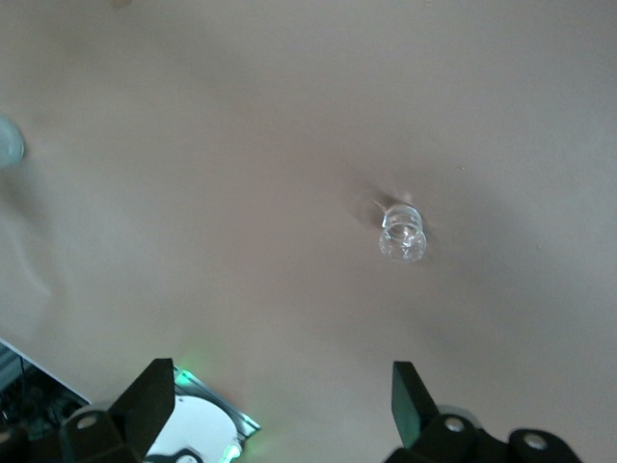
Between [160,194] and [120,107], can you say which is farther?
[160,194]

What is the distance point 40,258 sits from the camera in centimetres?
62.1

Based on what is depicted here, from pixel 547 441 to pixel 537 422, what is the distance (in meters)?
0.562

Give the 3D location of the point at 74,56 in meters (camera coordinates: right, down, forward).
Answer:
(-0.290, -0.217, 0.453)

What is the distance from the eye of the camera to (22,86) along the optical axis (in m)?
0.487

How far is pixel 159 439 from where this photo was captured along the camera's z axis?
603 millimetres

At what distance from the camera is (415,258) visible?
46.5 cm

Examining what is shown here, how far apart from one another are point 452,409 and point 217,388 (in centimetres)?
39.5

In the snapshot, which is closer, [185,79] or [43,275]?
[185,79]

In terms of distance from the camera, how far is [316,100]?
41.2 centimetres

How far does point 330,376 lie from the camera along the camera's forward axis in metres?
0.588

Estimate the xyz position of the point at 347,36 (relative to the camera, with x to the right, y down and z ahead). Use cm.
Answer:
(3.7, -20.1, 37.8)

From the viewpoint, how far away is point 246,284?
54.6 centimetres

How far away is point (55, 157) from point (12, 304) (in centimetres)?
35.1

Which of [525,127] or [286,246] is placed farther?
[286,246]

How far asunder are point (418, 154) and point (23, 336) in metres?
0.806

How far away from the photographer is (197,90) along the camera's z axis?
0.437 metres
